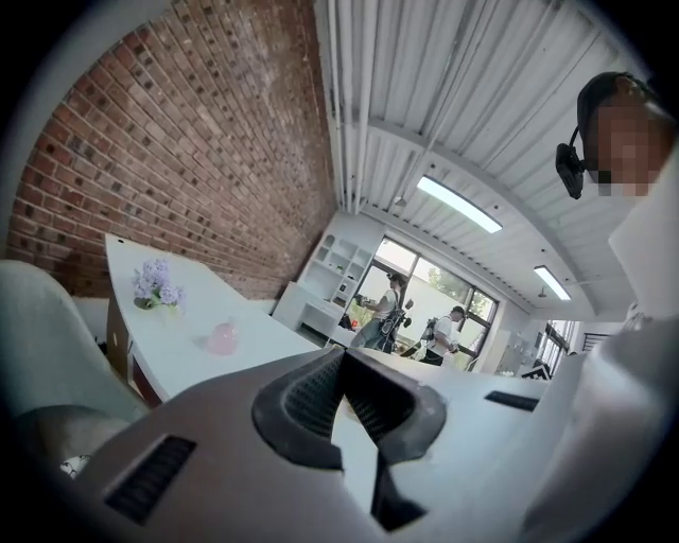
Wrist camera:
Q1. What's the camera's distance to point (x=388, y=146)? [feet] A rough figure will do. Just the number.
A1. 6

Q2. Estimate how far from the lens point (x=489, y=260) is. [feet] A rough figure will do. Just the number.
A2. 9

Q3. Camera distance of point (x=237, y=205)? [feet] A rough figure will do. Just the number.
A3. 3

